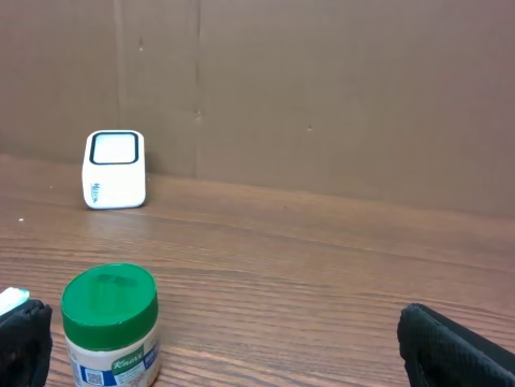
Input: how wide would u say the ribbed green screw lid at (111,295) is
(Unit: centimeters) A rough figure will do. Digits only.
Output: 6
